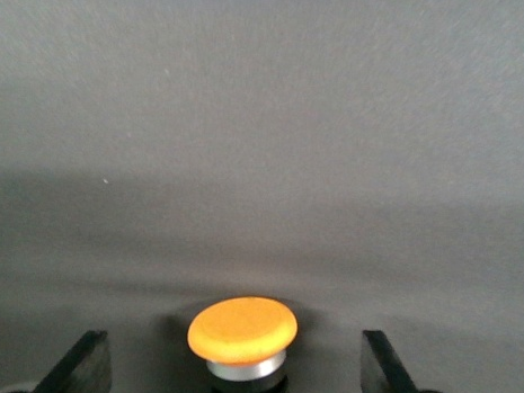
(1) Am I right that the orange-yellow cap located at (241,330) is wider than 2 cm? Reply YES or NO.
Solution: YES.
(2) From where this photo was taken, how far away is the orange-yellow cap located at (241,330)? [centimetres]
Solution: The camera is 15.2 cm from the orange-yellow cap located at (241,330).
